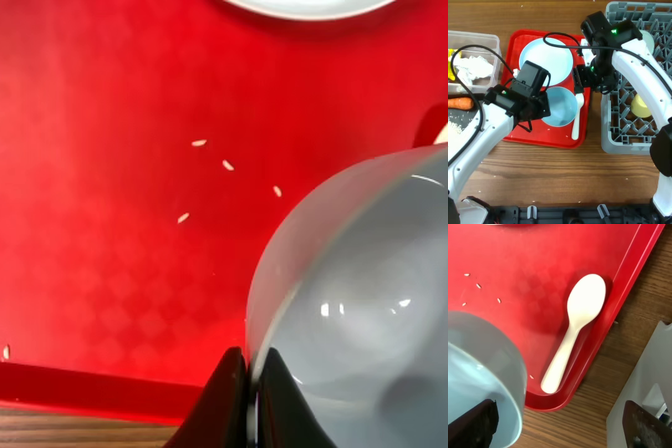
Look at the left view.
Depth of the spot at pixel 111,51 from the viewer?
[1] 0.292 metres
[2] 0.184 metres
[2] 0.184 metres
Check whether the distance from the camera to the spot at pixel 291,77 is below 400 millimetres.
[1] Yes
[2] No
[1] Yes
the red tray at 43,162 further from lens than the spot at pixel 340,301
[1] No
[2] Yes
[2] Yes
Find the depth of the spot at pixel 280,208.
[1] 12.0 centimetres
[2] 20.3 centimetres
[2] 20.3 centimetres
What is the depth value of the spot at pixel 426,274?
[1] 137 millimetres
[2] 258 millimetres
[1] 137 millimetres
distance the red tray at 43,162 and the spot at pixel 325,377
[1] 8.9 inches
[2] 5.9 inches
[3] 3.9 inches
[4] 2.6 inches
[2] 5.9 inches
